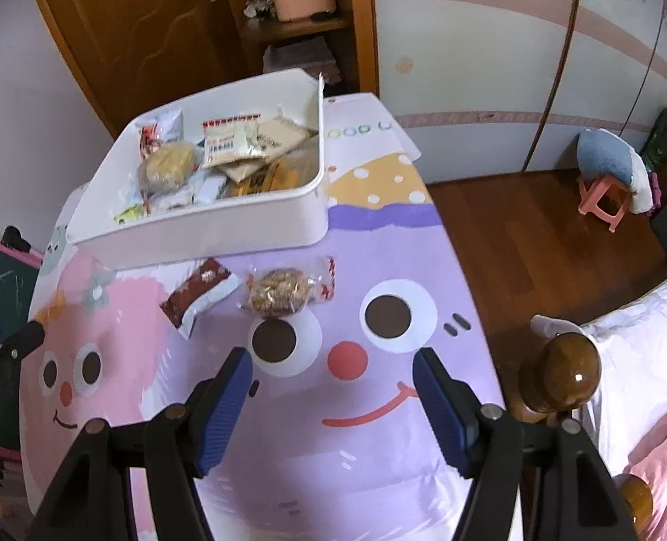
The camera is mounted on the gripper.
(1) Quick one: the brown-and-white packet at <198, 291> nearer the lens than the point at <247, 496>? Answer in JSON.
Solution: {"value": false}
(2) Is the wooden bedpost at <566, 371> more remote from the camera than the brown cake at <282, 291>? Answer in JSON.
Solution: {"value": true}
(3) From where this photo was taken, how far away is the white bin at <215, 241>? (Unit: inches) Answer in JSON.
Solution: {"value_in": 10.6}
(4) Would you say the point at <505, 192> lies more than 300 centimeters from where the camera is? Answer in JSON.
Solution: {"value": false}
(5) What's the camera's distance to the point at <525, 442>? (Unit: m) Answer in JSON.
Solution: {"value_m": 0.060}
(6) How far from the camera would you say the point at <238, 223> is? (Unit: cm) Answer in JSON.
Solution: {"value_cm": 24.5}
